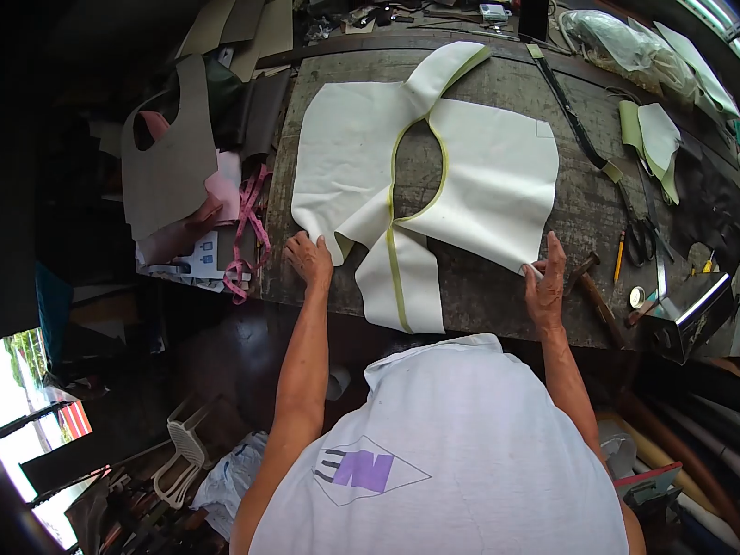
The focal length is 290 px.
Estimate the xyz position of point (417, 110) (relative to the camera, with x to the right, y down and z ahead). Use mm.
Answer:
(94, -363, 534)

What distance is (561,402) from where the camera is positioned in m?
0.343

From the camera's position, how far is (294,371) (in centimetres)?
40.0

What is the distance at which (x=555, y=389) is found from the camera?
36.5 cm

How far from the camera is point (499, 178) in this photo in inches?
19.79

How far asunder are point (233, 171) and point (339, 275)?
0.405 m

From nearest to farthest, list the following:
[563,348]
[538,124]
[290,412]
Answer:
[290,412], [563,348], [538,124]

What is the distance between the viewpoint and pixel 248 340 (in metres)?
1.663

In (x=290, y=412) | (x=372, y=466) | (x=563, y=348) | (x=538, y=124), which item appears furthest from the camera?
(x=538, y=124)

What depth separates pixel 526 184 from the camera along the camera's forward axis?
487mm

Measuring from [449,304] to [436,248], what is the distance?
11.8 centimetres

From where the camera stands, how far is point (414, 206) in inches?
22.12

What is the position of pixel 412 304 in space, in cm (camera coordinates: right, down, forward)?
(8.6, 5.5, 56.8)

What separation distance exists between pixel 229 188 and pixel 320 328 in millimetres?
464

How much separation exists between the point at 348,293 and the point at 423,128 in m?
0.390

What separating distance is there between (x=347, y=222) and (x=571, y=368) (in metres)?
0.472

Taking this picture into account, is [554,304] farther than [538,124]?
No

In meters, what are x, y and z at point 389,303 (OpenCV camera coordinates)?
(0.041, 0.053, 0.579)

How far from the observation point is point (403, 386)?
33.6 centimetres

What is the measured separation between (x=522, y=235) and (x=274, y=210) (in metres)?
0.550

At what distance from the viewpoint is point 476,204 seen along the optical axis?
20.09 inches

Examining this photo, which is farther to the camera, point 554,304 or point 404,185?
point 404,185

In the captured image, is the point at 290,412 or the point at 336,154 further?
the point at 336,154
